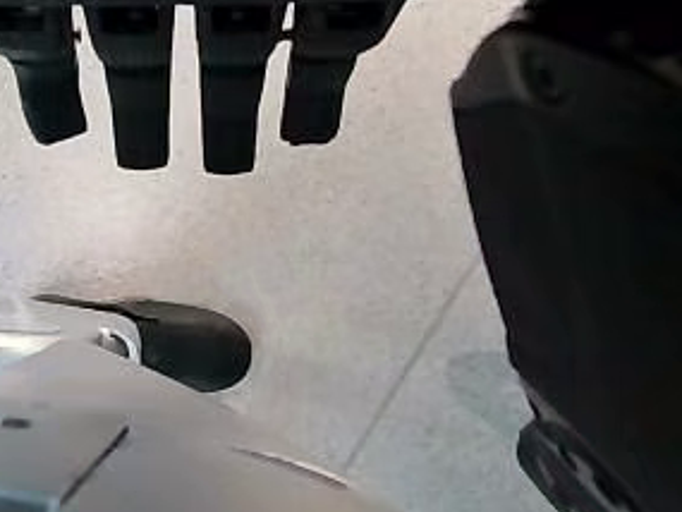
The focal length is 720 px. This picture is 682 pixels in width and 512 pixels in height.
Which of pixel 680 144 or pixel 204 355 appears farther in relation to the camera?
pixel 204 355

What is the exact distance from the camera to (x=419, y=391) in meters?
0.577

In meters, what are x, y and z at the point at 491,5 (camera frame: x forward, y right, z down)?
(0.611, 0.117, -0.202)

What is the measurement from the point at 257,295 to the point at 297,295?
0.032m

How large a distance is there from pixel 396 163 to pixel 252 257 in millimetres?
137

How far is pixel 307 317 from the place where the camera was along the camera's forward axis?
559 mm

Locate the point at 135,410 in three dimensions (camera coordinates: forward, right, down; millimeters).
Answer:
(172, -50, 38)

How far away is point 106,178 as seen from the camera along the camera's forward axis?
0.530 m

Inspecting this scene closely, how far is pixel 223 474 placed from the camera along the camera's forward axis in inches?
3.69

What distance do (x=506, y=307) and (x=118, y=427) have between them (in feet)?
0.401

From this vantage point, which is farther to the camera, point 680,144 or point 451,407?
point 451,407

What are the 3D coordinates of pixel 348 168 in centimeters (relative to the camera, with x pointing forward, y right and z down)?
(57.7, 0.4, -6.9)

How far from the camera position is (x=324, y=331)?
0.561 m

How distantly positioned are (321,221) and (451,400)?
6.71 inches

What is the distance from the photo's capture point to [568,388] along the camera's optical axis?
0.213ft

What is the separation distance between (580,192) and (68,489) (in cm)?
11.0

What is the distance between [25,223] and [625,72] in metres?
0.551

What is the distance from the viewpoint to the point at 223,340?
527mm

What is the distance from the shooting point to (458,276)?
0.593 m

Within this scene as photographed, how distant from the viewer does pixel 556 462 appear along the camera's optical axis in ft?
0.246

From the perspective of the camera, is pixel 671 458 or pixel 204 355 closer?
pixel 671 458
